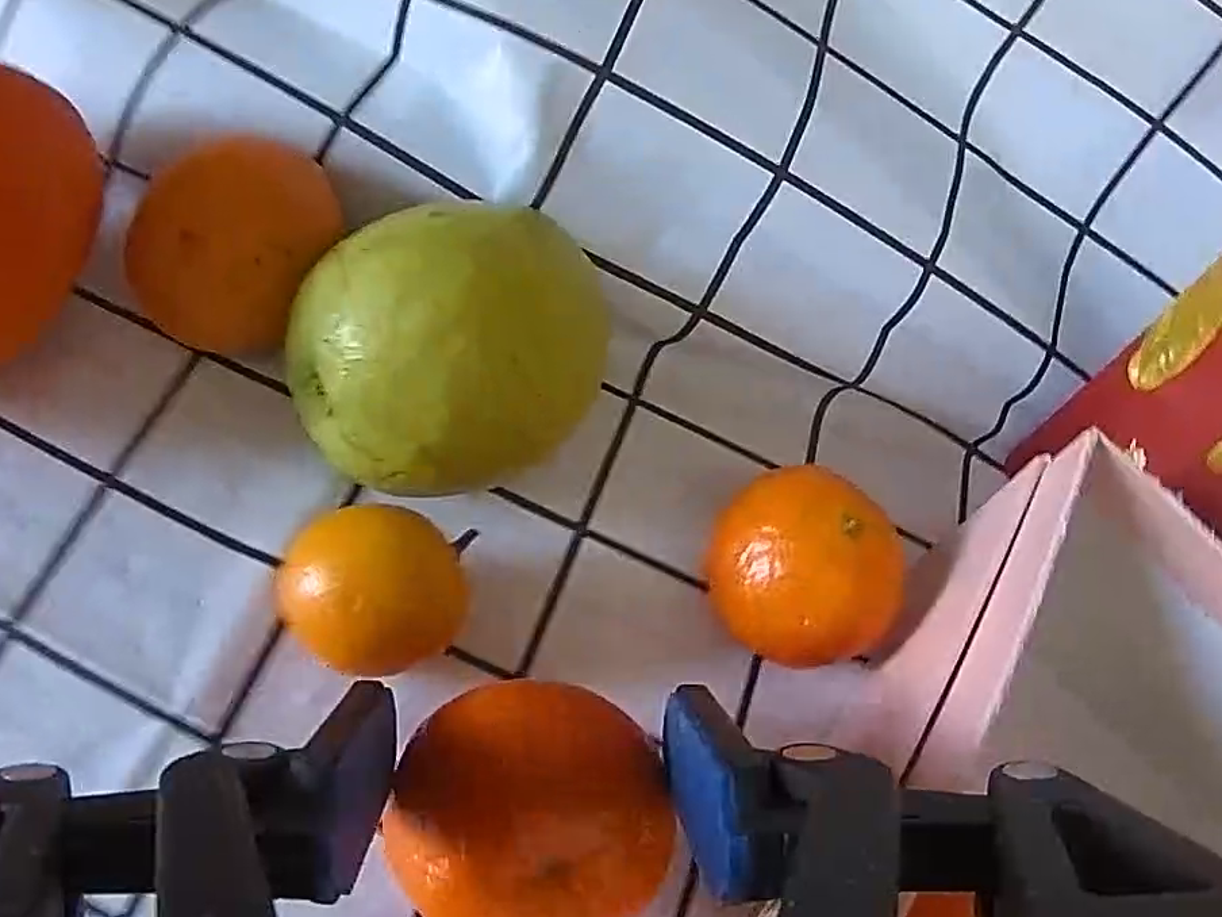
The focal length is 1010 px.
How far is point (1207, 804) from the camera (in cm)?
21.1
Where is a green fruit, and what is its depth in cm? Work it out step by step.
Location: (449, 334)
Endpoints: (287, 350), (604, 350)
Span in pixels = 604 − 287 = 317 px
True span ≈ 6.2 cm
Depth = focal length × true span ÷ span in pixels = 1010 × 6.2 ÷ 317 = 19.8 cm
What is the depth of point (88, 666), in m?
0.183
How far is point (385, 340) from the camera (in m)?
0.180
